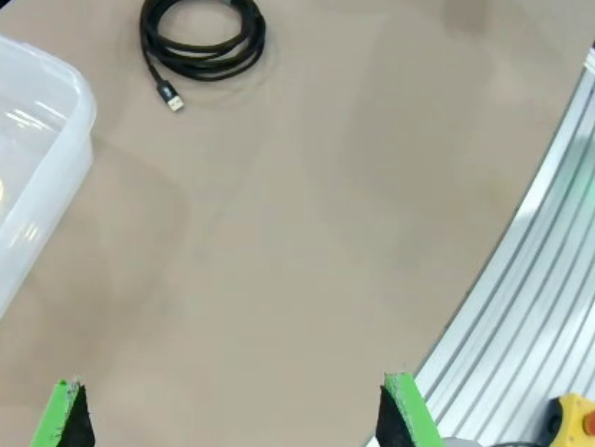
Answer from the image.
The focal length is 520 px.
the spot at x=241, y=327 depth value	45 cm.
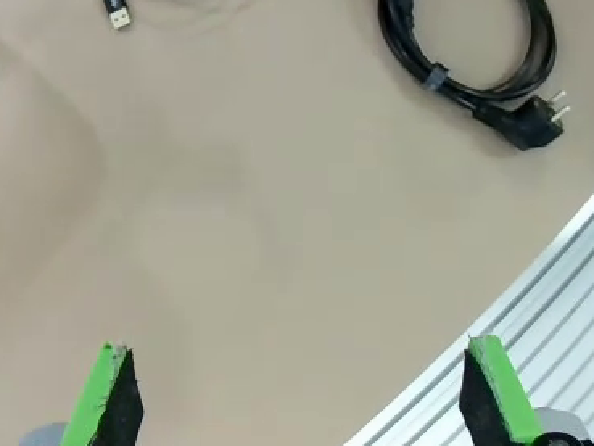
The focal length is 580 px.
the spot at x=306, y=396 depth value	40 cm.
